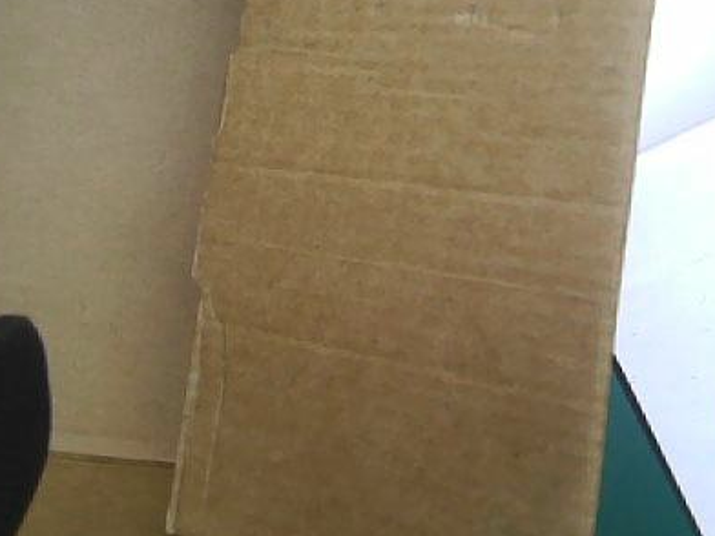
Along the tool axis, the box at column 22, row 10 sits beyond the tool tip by 16.0 centimeters.
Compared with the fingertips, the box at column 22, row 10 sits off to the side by 10.8 centimeters left.
